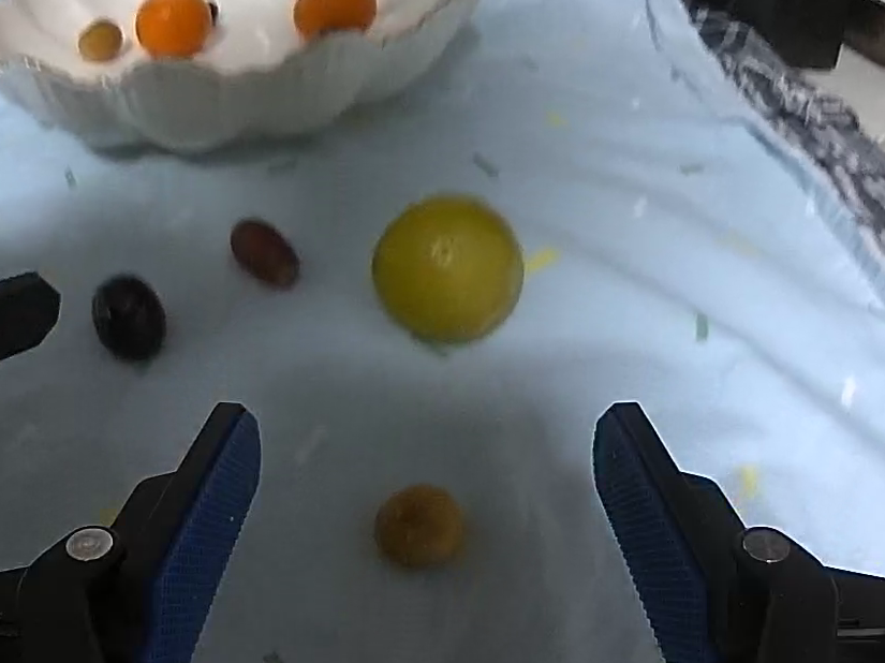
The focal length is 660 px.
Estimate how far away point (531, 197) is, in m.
0.279
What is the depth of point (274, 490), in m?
0.173
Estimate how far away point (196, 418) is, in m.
0.190
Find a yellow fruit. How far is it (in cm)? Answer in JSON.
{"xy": [450, 263], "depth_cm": 19.7}
